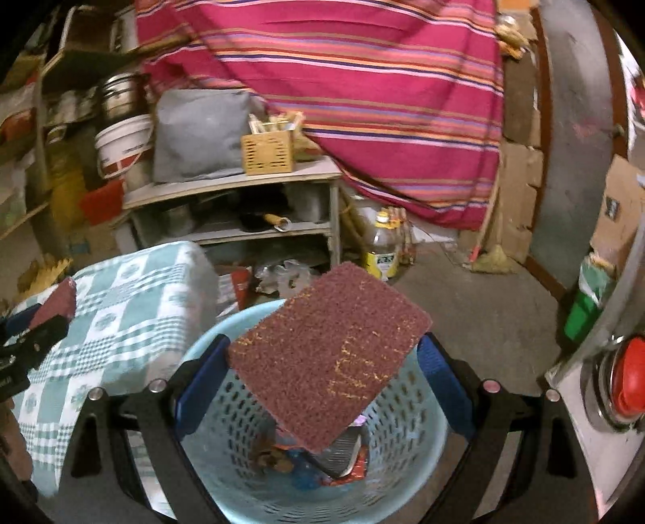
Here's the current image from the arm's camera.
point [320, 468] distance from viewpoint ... 26.2 centimeters
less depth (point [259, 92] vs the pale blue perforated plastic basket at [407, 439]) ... the pale blue perforated plastic basket at [407, 439]
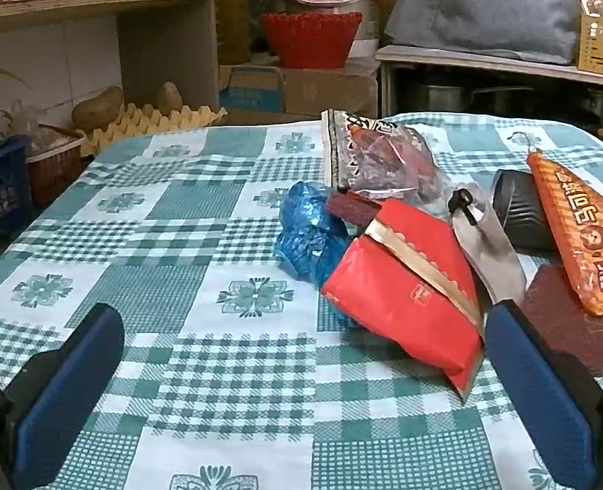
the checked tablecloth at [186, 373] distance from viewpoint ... 22.6 centimeters
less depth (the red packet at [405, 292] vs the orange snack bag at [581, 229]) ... the red packet
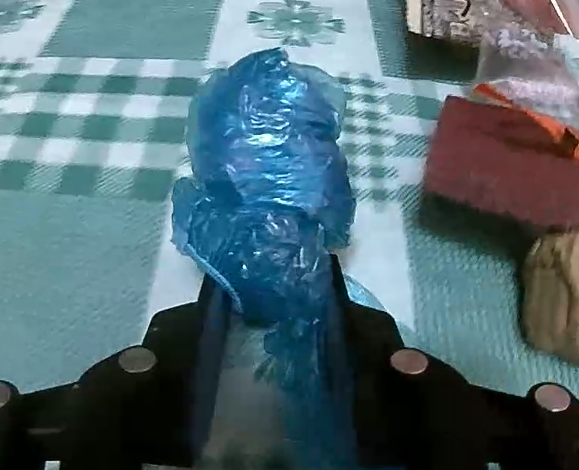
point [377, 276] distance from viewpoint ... 14.9 centimeters
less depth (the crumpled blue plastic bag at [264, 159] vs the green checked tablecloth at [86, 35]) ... the crumpled blue plastic bag
